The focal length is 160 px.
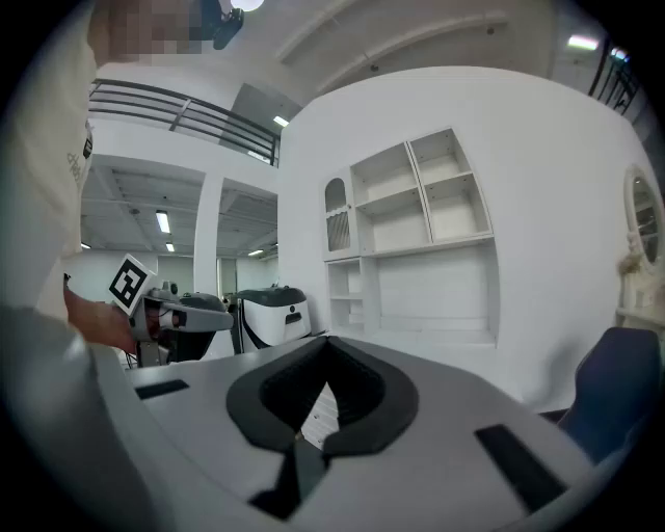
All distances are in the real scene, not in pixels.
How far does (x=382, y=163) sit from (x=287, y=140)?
76.55 inches

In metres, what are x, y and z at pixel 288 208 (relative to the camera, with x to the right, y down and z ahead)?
(-0.545, -0.694, 1.897)

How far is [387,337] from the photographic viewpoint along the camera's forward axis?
897 mm

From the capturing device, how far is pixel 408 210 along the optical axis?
97.9 cm

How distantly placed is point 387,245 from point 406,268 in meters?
0.214

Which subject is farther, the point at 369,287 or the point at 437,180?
the point at 369,287

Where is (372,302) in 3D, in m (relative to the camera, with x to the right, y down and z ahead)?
(0.269, 0.262, 0.997)

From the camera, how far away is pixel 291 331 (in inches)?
45.75

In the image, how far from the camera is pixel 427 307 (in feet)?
2.926

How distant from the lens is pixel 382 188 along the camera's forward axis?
1.102 meters

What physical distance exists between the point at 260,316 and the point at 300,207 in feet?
4.054

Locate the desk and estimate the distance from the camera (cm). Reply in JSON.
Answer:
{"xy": [416, 326], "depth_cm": 91.5}

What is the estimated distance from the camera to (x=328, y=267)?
1.117 metres

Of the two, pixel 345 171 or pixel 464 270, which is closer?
pixel 464 270

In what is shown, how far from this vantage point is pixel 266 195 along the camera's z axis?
2.129 m

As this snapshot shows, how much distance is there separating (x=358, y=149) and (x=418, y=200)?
773 millimetres

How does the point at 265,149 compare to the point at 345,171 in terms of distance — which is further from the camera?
the point at 265,149

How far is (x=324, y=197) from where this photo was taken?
3.725ft
